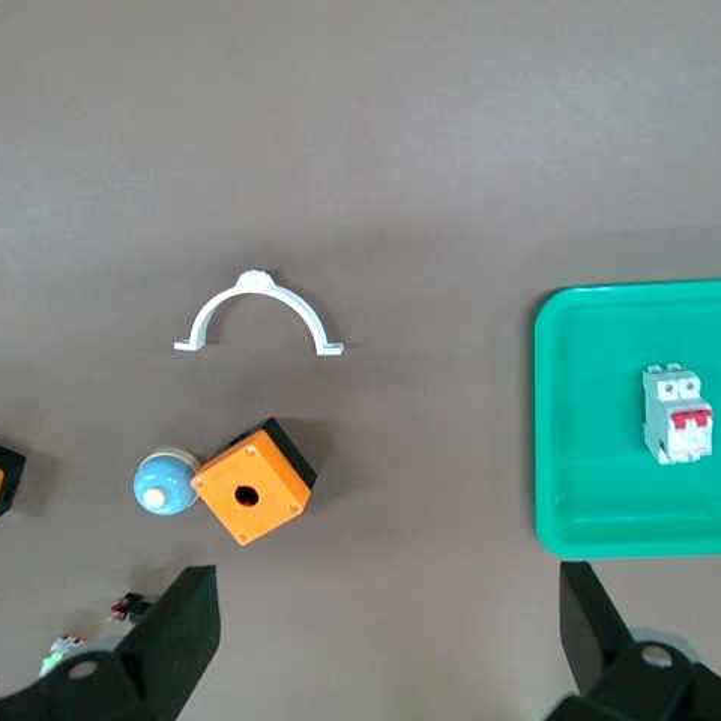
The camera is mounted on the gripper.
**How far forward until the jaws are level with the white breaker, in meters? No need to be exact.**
0.30

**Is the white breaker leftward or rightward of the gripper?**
right

